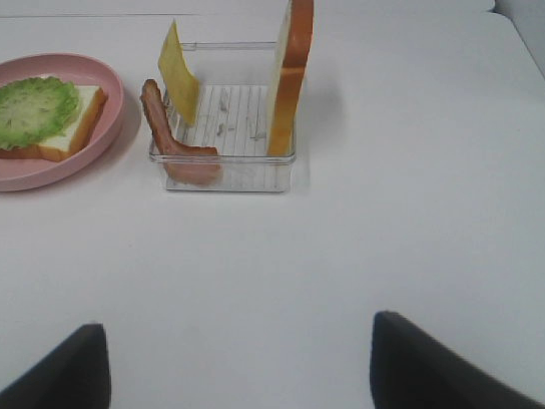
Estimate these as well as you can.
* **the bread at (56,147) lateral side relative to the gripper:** Left.
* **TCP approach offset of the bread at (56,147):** 39.8 cm.
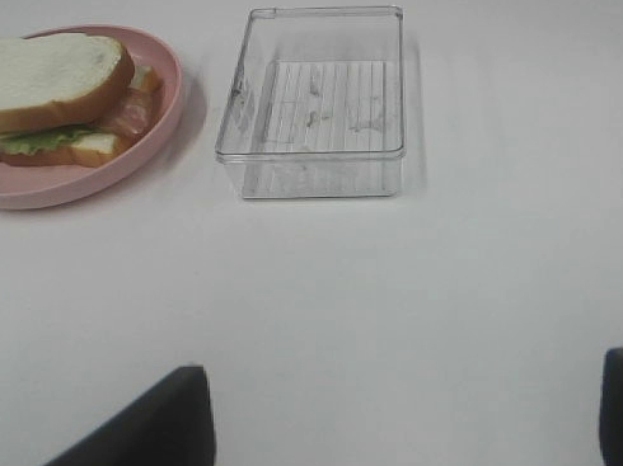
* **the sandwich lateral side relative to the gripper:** Left.
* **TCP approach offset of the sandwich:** 38.0 cm.
